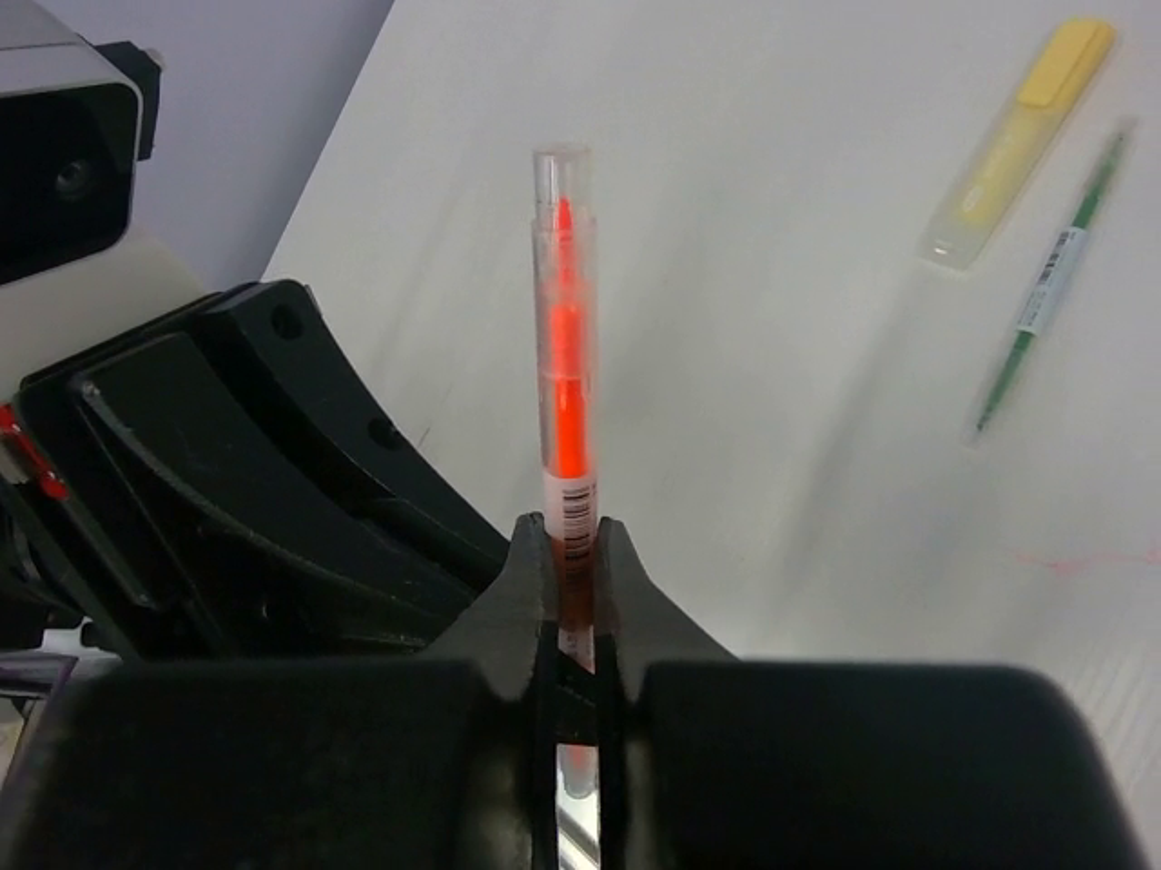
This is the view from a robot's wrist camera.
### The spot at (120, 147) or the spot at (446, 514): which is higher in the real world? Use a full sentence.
Of the spot at (120, 147) and the spot at (446, 514), the spot at (120, 147) is higher.

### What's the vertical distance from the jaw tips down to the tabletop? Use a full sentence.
The tool tip's height over the tabletop is 210 mm.

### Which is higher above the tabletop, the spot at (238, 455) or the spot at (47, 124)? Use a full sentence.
The one that's higher is the spot at (47, 124).

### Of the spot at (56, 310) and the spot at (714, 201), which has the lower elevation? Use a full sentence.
The one that's lower is the spot at (714, 201).

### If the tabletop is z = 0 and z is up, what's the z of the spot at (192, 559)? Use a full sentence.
Relative to the tabletop, the height of the spot at (192, 559) is 256 mm.

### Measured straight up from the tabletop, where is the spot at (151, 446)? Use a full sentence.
Measured up from the tabletop, the spot at (151, 446) is at 273 mm.

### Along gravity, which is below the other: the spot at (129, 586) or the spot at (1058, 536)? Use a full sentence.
The one that's lower is the spot at (1058, 536).

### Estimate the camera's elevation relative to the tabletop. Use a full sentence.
The lens's height over the tabletop is 336 mm.

